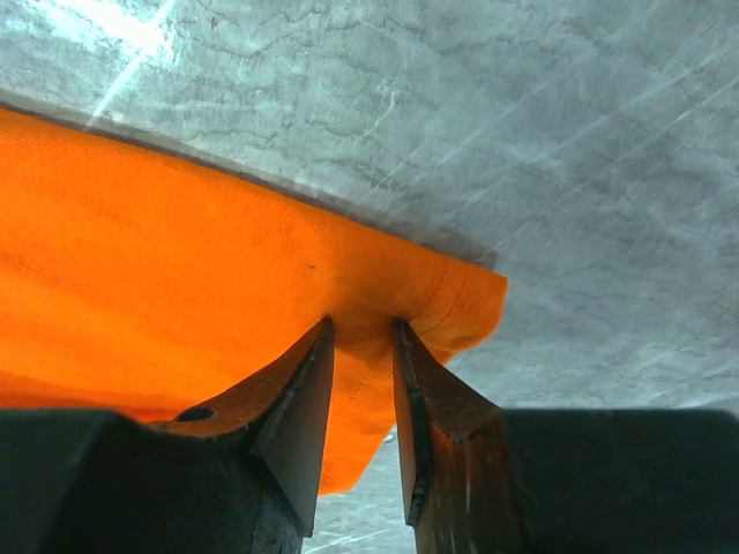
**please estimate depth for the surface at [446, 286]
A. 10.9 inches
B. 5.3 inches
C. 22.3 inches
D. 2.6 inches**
B.

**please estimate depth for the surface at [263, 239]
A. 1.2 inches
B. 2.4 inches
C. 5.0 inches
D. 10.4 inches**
C.

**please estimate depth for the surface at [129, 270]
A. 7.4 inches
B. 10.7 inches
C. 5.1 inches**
C.

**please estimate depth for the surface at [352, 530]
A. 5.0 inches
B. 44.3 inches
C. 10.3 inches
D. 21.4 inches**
C.

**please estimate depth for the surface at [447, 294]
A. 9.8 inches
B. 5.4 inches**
B.

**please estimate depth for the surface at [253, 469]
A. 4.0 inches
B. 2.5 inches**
B.

